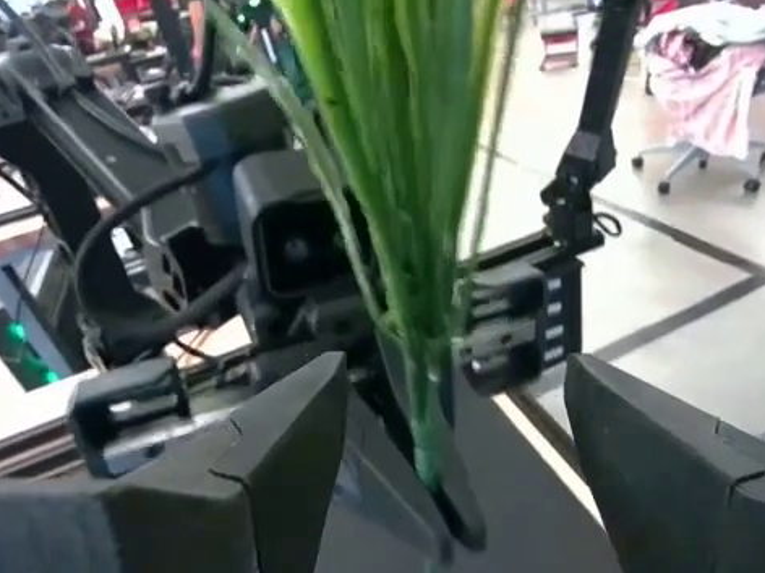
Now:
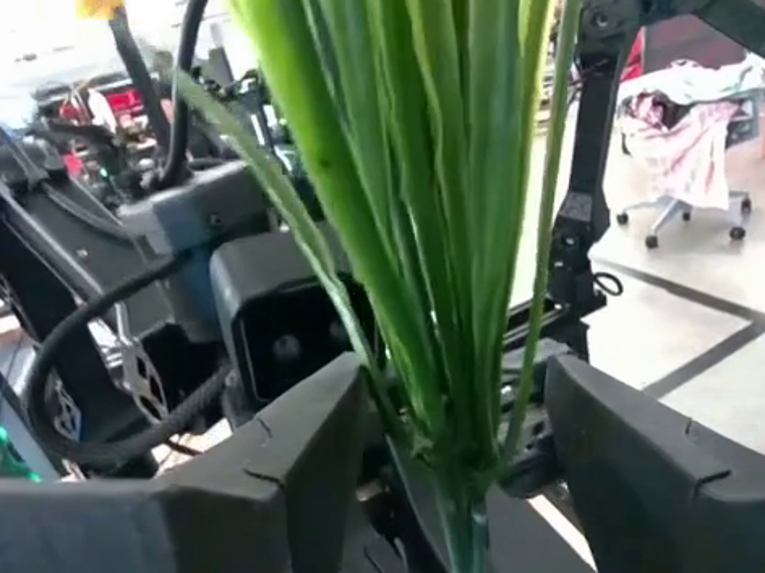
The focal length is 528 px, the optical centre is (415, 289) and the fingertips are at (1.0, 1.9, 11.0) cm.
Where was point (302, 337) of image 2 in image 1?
[309, 241]
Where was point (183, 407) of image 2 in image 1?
[201, 300]
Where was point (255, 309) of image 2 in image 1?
[271, 215]
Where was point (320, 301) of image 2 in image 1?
[325, 213]
